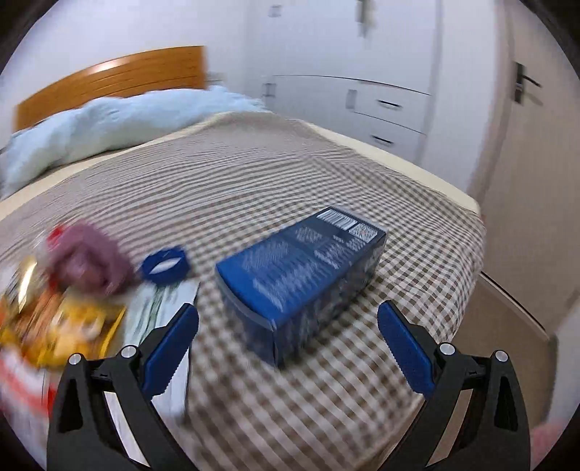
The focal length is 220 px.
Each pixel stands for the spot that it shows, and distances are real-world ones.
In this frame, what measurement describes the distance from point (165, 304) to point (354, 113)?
4.262 feet

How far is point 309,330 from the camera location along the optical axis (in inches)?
5.44

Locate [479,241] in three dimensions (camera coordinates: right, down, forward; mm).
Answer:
(325, 3, 277)

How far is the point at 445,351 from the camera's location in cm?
6.1

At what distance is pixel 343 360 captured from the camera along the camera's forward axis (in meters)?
0.14

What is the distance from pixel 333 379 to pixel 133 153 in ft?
2.38

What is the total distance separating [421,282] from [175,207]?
328mm

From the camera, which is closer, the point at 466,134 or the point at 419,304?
the point at 419,304

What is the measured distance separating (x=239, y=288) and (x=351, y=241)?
84mm

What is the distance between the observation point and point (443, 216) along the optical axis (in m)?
0.31

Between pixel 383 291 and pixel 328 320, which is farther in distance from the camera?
pixel 383 291

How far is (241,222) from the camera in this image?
0.883 ft

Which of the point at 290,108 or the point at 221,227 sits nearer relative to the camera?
the point at 221,227

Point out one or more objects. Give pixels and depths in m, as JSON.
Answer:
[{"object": "stiff blue box", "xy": [301, 276], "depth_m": 0.126}]

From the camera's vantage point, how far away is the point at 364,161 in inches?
18.99

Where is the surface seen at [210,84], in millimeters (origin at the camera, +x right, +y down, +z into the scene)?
(-698, -1390, 1559)

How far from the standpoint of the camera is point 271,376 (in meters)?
0.13

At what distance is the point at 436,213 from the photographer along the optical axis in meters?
0.32
